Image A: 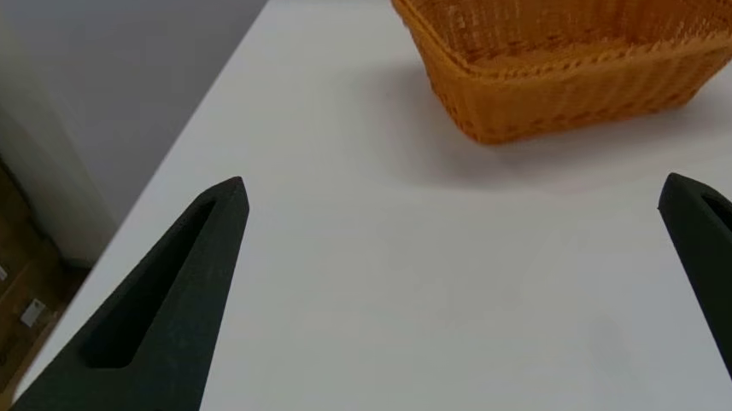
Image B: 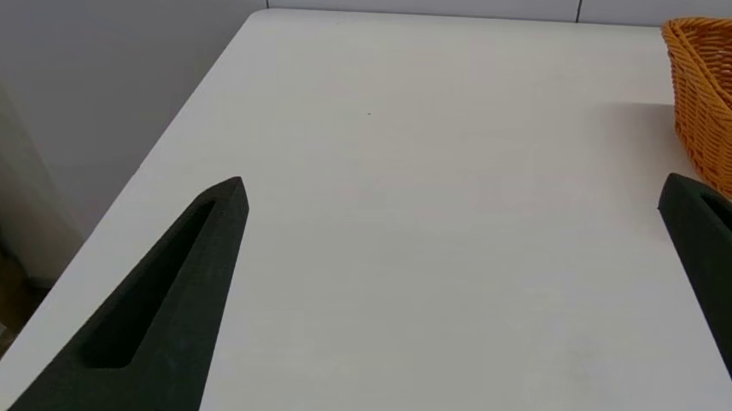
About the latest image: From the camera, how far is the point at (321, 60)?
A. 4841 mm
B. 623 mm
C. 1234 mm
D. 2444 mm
B
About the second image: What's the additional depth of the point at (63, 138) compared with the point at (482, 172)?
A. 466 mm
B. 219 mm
A
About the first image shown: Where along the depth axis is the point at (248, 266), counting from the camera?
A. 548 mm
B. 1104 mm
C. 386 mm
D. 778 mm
C
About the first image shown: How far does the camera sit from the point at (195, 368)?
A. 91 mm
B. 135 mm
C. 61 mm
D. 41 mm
A
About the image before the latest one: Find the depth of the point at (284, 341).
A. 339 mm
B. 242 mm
A
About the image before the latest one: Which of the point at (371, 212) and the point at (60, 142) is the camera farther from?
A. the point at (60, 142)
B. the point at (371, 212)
A
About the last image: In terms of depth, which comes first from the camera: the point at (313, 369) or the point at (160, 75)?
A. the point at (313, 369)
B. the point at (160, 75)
A
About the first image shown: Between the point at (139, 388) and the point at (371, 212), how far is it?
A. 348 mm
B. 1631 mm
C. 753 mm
A
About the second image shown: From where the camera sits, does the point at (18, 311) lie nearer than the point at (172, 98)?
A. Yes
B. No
B
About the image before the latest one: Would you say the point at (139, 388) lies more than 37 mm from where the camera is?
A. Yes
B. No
A
